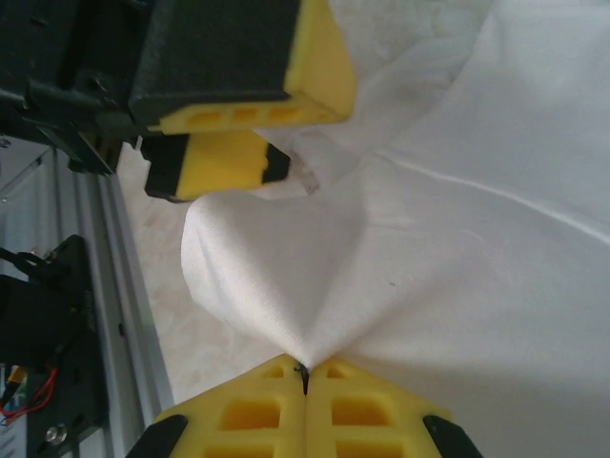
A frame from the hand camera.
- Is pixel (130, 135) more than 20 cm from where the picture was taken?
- no
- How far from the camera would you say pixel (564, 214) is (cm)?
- about 17.3 cm
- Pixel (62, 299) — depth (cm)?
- about 31.1 cm
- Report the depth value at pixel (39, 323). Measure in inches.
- about 11.2 in
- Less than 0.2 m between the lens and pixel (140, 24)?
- yes
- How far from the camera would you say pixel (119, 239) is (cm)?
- about 35.8 cm
